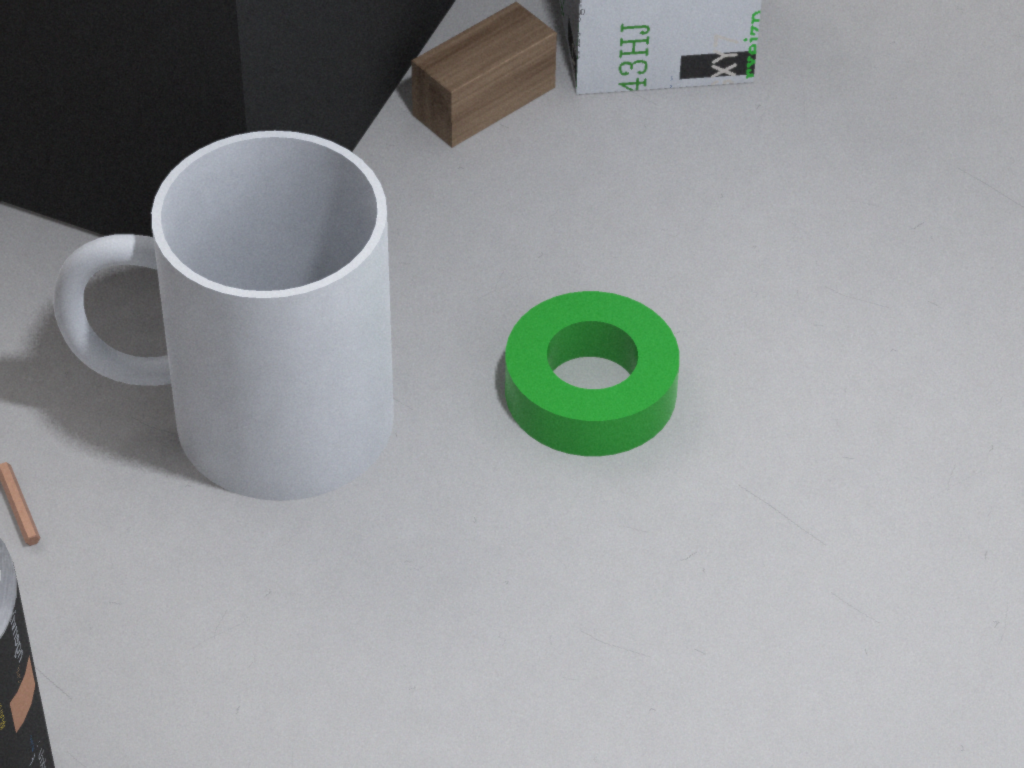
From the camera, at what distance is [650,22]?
1.076 metres

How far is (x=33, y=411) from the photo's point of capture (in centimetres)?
99.1

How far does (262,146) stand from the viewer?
3.085 feet

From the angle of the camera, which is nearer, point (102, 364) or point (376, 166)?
point (102, 364)

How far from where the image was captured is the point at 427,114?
108.2cm

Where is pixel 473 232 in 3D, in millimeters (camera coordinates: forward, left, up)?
(1051, 14, 56)

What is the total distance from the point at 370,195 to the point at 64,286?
0.106 m

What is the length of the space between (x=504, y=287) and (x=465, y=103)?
0.081m

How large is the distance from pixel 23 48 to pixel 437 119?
6.66 inches

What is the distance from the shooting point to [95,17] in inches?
37.79

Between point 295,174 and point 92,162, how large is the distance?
103mm

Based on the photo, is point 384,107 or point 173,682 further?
point 384,107

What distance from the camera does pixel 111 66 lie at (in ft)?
3.198

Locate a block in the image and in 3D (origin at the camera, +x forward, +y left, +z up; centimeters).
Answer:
(483,74), at (106.5, 1.1, 11.7)

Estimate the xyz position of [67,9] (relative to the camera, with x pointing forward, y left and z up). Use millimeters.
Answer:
(963, 151, 128)

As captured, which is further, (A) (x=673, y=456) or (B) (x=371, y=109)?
(B) (x=371, y=109)

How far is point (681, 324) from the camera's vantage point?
1.021 meters

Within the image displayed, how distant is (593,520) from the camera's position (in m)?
0.962
